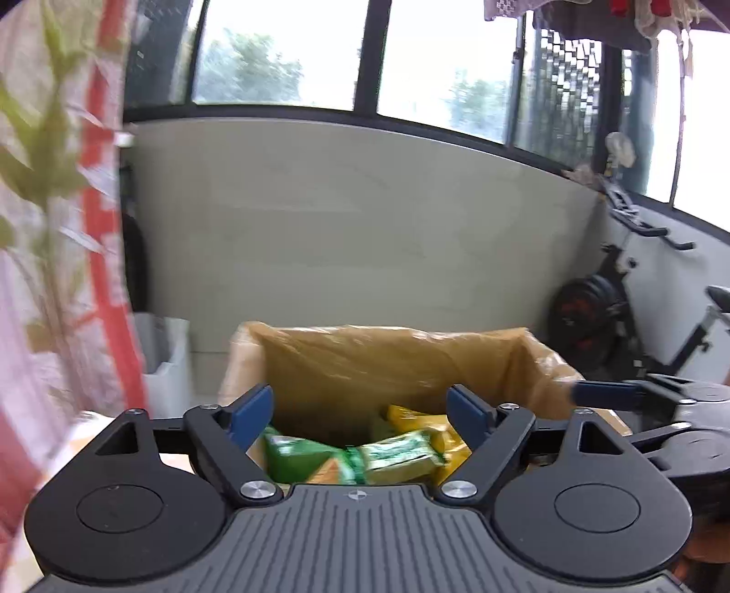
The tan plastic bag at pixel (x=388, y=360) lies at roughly 0.32m from the camera.
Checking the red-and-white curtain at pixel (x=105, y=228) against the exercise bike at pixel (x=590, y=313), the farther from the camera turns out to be the exercise bike.
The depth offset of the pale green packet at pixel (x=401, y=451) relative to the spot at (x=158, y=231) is -0.86m.
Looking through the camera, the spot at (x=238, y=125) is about 1.03m away.
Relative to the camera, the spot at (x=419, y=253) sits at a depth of 1.42m.
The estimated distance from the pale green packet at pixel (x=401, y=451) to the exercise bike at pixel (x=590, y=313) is 1.52m.
